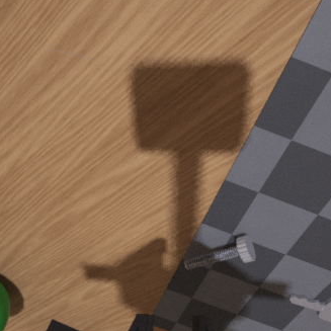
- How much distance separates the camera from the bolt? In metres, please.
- Around 0.173 meters.
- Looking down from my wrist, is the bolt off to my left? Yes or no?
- no
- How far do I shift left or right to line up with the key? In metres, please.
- Should be 0.096 meters right.
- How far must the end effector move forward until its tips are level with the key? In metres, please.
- 0.065 meters in the pointing direction.
